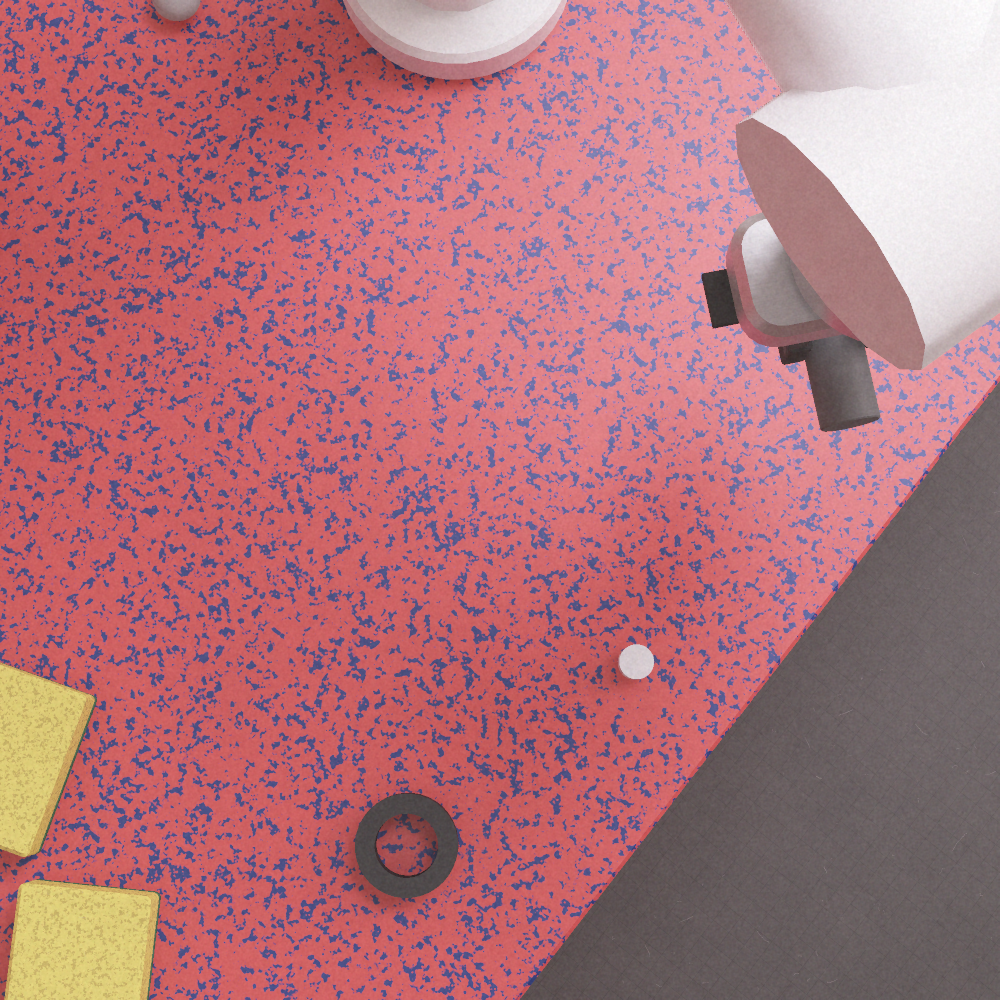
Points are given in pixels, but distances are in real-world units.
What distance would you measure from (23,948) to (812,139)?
629mm

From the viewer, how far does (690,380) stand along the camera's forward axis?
112.5 cm

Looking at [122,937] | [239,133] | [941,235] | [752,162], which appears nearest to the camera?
[941,235]

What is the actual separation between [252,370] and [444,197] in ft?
0.448

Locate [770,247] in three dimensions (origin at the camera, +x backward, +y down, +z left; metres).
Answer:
(-0.801, -0.094, -0.101)

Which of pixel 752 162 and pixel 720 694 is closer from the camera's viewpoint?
pixel 752 162

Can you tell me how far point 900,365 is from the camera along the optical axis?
0.682m

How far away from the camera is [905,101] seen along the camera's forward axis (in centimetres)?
62.9

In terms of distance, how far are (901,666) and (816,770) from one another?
11.3cm

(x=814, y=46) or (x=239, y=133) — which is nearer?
(x=814, y=46)

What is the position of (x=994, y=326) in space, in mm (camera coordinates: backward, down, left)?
(-1129, -91, -260)

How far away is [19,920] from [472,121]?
0.472 m

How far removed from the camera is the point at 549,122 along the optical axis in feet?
3.738

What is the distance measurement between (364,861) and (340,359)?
26.0 cm

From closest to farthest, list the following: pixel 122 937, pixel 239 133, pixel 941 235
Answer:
pixel 941 235 → pixel 122 937 → pixel 239 133

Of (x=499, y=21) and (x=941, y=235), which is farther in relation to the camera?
(x=499, y=21)

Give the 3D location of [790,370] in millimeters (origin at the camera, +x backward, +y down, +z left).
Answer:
(-1126, -68, -152)

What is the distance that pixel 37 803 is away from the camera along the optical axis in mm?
1067

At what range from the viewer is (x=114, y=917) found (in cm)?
105.9

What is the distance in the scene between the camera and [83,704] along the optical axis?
42.29 inches

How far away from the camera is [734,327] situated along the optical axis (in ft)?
3.701

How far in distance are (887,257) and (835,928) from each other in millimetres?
1242

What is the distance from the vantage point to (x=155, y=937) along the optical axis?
1.089 meters
